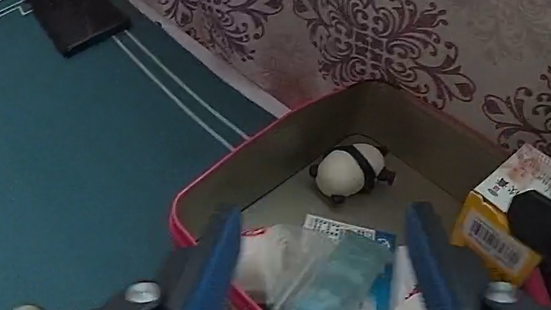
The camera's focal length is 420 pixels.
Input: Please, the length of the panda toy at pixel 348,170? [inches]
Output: It comes to about 1.9in.
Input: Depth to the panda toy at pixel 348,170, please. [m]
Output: Its depth is about 0.263m.
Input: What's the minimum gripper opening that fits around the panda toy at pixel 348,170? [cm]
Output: About 3.3cm.
